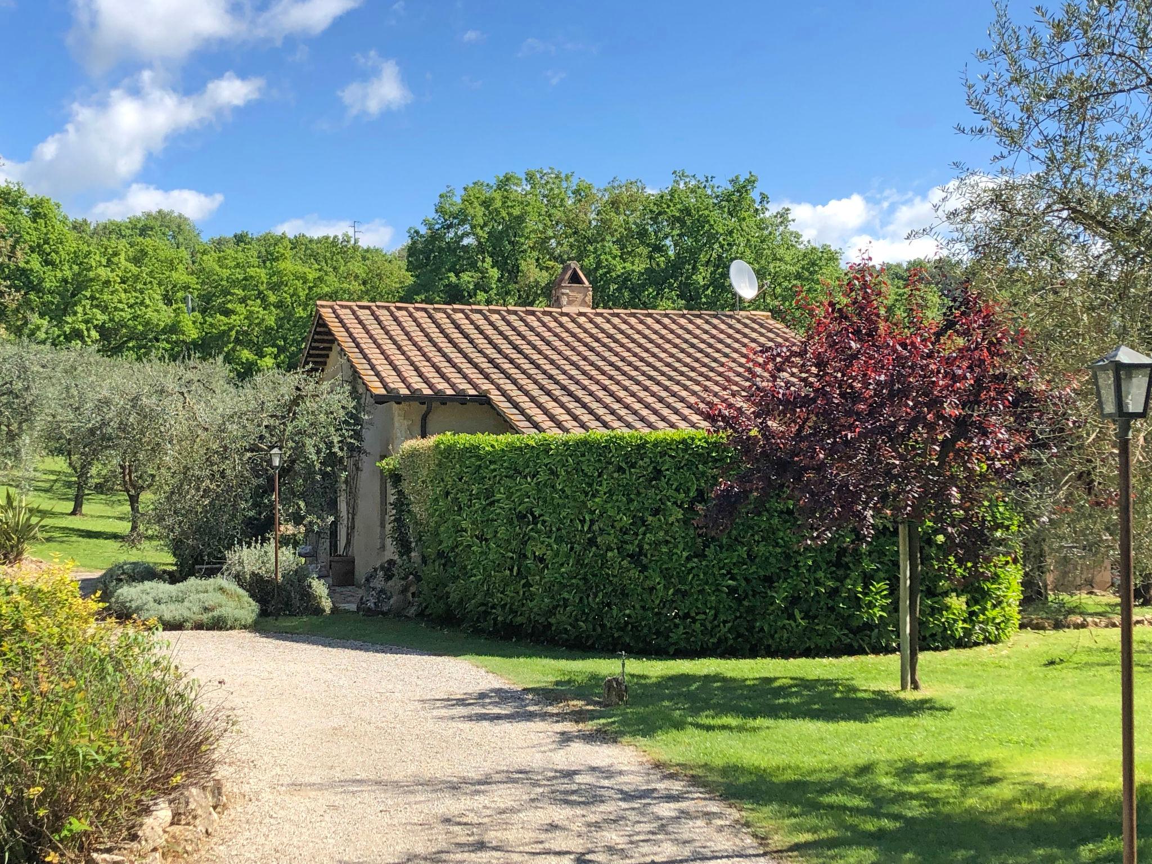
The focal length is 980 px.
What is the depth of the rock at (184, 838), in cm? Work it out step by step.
Opposite edges: (165, 838), (205, 838)
Physical span ≈ 23.8 cm
Span in the image = 205 − 165 = 40 px
Distance from the camera = focal length × physical span / span in the image = 980 × 23.8 / 40 = 583.1 cm
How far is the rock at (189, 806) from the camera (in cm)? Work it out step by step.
Opposite edges: (172, 818), (218, 818)
Physical span ≈ 29.0 cm
Span in the image = 218 − 172 = 46 px
Distance from the camera = focal length × physical span / span in the image = 980 × 29.0 / 46 = 617.8 cm
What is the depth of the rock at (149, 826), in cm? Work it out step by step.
Opposite edges: (168, 804), (132, 859)
Physical span ≈ 38.8 cm
Span in the image = √((168 − 132)² + (859 − 804)²) = 66 px
Distance from the camera = focal length × physical span / span in the image = 980 × 38.8 / 66 = 576.1 cm
